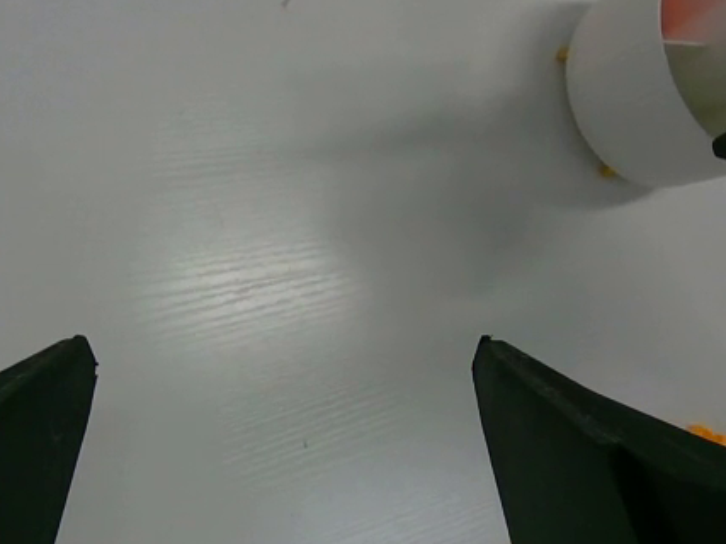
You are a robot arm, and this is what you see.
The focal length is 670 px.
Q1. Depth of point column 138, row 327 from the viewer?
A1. Looks like 33.3 centimetres.

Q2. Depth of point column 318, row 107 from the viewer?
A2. Looks like 39.3 centimetres.

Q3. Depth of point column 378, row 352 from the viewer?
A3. Looks like 39.0 centimetres.

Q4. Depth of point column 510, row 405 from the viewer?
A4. Looks like 12.7 centimetres.

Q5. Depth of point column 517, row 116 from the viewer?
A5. Looks like 45.8 centimetres.

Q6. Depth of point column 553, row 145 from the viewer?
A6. Looks like 46.8 centimetres.

